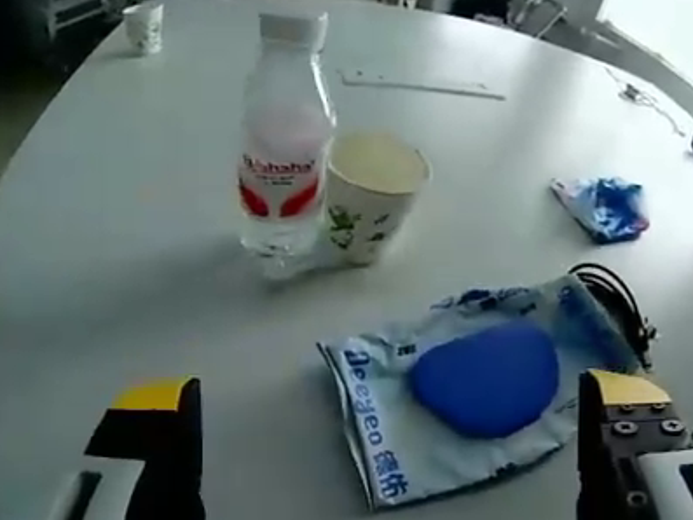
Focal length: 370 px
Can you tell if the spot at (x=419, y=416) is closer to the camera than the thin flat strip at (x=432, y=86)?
yes
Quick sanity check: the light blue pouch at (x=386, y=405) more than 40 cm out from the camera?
no
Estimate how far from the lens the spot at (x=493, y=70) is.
around 64.7 cm
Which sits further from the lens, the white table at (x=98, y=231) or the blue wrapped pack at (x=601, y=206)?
the blue wrapped pack
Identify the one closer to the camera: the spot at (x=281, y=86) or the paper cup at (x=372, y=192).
the spot at (x=281, y=86)
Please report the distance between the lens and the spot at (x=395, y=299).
around 26.9 cm
